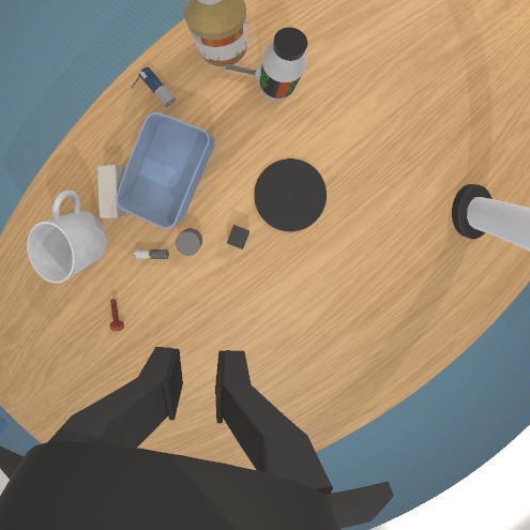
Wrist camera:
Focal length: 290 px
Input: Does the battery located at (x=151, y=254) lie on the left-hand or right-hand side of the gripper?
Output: Left for the battery located at (x=151, y=254).
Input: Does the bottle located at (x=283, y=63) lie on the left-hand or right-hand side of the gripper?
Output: Right for the bottle located at (x=283, y=63).
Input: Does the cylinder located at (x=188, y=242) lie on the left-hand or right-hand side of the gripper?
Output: Left for the cylinder located at (x=188, y=242).
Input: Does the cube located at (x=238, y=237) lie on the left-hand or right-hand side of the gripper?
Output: Right for the cube located at (x=238, y=237).
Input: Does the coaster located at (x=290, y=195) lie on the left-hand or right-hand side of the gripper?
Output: Right for the coaster located at (x=290, y=195).
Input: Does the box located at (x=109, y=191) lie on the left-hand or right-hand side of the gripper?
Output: Left for the box located at (x=109, y=191).
